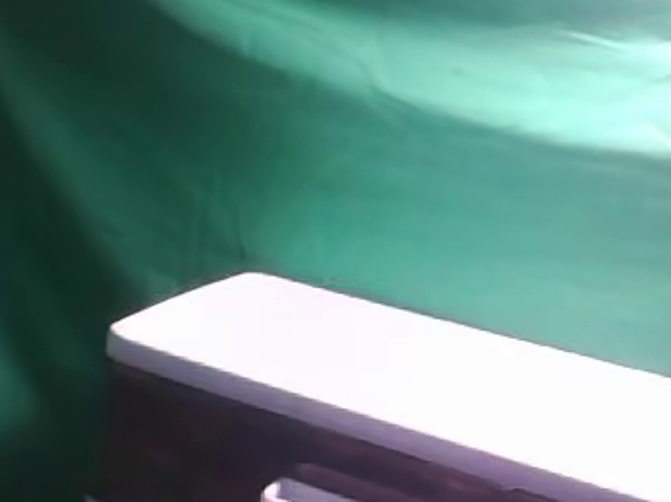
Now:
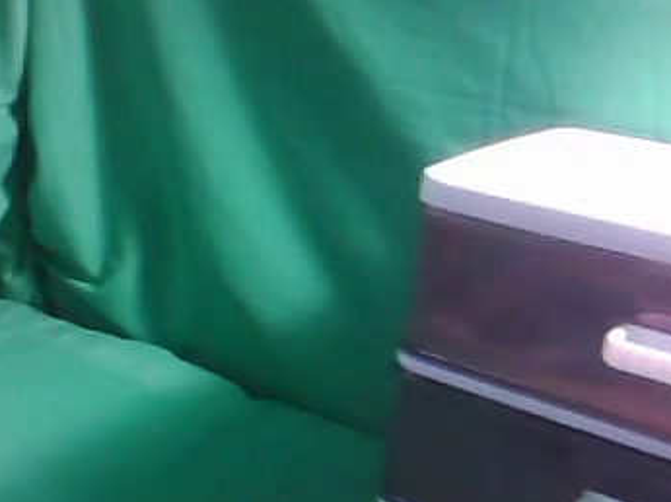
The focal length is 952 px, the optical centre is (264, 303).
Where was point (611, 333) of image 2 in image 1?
[268, 487]
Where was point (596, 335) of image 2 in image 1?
[257, 485]
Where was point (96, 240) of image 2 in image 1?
out of view
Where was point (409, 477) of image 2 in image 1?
out of view
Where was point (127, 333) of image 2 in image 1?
out of view
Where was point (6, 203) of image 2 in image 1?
out of view
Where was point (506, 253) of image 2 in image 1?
[182, 408]
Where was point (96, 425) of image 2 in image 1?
out of view
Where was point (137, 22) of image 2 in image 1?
out of view
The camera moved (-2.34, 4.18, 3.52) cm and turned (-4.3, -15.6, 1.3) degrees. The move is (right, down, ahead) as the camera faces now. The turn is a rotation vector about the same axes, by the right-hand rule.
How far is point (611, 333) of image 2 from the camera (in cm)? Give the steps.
Match in image 1: (268, 487)
Lens distortion: small
Without the rotation = (268, 487) rotated by (4.3, 15.6, -1.3) degrees = (536, 416)
Parallax in y = 416 - 333 = 83 px
Pixels from centre = 416 - 303 = 113 px
Depth = (focal length * move down - pixels from centre * move ahead) / parallax = (952 * 4.18 - 113 * 3.52) / 83 = (3979.36 - 397.76) / 83 = 3581.6 / 83 = 43.2 cm
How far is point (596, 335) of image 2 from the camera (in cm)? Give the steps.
Match in image 1: (257, 485)
Lens distortion: small
Without the rotation = (257, 485) rotated by (4.3, 15.6, -1.3) degrees = (524, 414)
Parallax in y = 414 - 335 = 79 px
Pixels from centre = 414 - 303 = 111 px
Depth = (focal length * move down - pixels from centre * move ahead) / parallax = (952 * 4.18 - 111 * 3.52) / 79 = (3979.36 - 390.72) / 79 = 3588.64 / 79 = 45.4 cm
